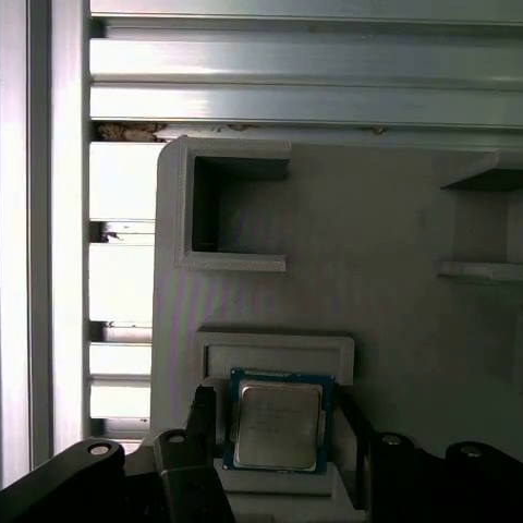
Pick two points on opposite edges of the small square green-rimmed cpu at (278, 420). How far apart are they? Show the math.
Actual span ≈ 3.5 cm
Opposite edges: (275, 469), (282, 373)
Span in the image = sqrt((282 - 275)^2 + (469 - 373)^2) = 96 px
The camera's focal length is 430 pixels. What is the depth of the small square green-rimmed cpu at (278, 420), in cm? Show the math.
Distance = focal length * actual span / span in the image = 430 * 3.5 / 96 = 15.7 cm
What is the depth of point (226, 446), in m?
0.154
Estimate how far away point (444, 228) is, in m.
0.164
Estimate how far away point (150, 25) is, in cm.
17.0
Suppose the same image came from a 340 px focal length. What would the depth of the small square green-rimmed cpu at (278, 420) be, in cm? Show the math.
Distance = focal length * actual span / span in the image = 340 * 3.5 / 96 = 12.4 cm
